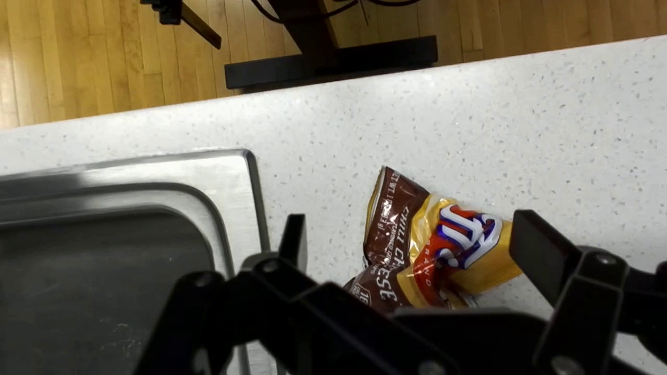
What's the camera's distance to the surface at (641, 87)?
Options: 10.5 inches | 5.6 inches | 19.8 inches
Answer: 10.5 inches
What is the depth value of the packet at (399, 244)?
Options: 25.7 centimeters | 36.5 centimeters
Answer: 25.7 centimeters
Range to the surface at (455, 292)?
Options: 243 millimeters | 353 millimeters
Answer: 243 millimeters
